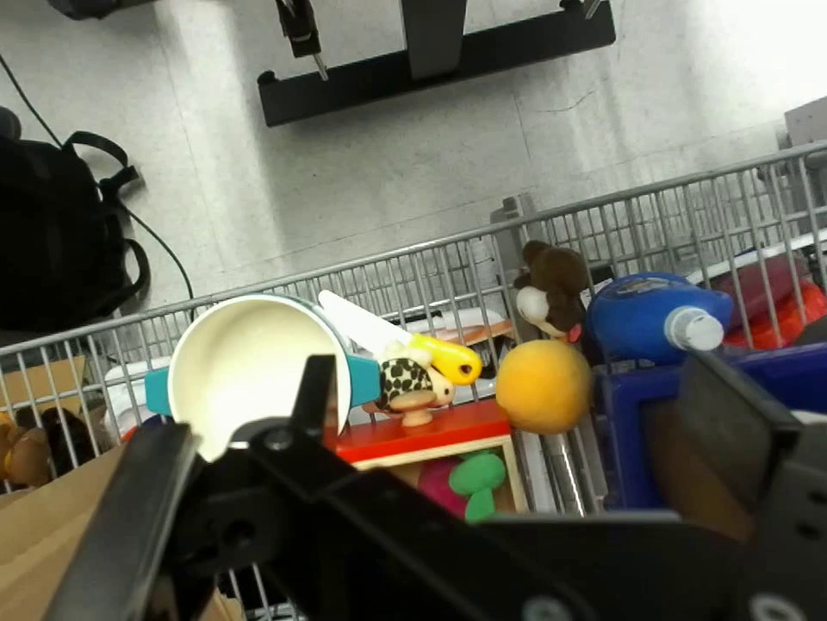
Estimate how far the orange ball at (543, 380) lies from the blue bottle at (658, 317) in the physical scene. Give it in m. 0.083 meters or so.
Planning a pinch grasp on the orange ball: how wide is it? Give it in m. About 0.061 meters across.
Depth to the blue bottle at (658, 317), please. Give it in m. Around 0.365 meters.
